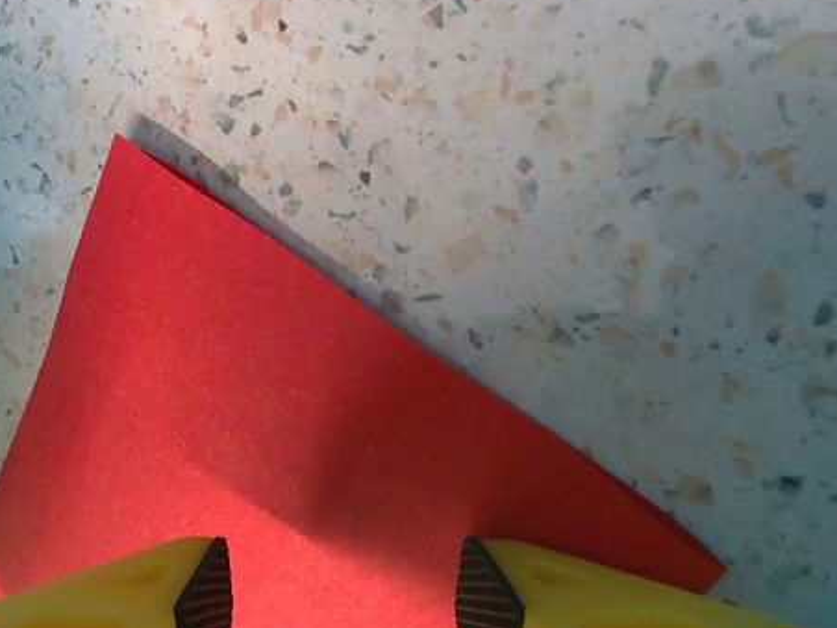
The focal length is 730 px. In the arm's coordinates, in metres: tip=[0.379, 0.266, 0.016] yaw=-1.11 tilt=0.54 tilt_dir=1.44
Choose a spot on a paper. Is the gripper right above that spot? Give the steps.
Paper: pixel (297, 410)
Spot straight below the gripper: (370, 549)
Gap right in the image: about -0.011 m
Gap up in the image: about 0.019 m
Image right, in the arm's axes = (cos(yaw), sin(yaw)) = (cos(-1.11), sin(-1.11)) = (0.445, -0.896)
Image up, in the arm's axes = (-sin(yaw), cos(yaw)) = (0.896, 0.445)
Move = gap right * image right + gap up * image up = -0.011 * (0.445, -0.896) + 0.019 * (0.896, 0.445) = (0.012, 0.018) m
Target = tip + move = (0.379, 0.266) + (0.012, 0.018) = (0.391, 0.284) m
Distance to move = sqrt(0.012^2 + 0.018^2) = 0.022 m
Lined up (within 0.02 m)? 0.022 >= 0.02, so no
